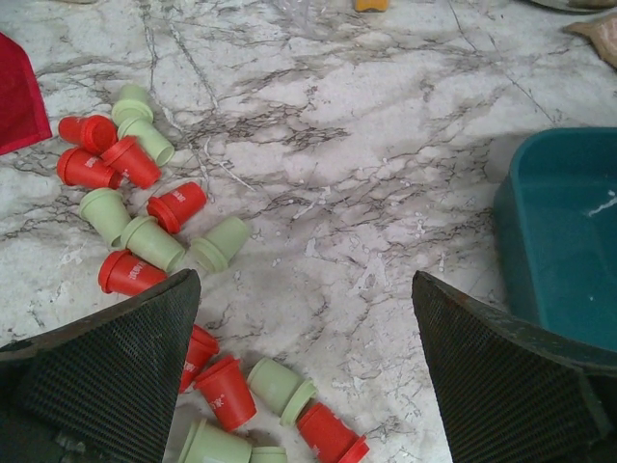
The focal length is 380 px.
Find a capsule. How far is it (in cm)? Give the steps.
Location: (146, 242)
Edge pixels: (143, 260), (161, 229)
Span in pixels = sqrt((161 - 143)**2 + (260 - 229)**2) = 36 px
Actual span ~ 2.8 cm
Depth = focal length * actual span / span in pixels = 380 * 2.8 / 36 = 29.6 cm
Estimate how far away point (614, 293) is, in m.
0.32
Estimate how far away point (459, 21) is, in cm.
46.5
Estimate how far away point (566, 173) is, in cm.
34.9
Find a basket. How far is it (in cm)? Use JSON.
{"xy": [564, 232], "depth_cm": 34.3}
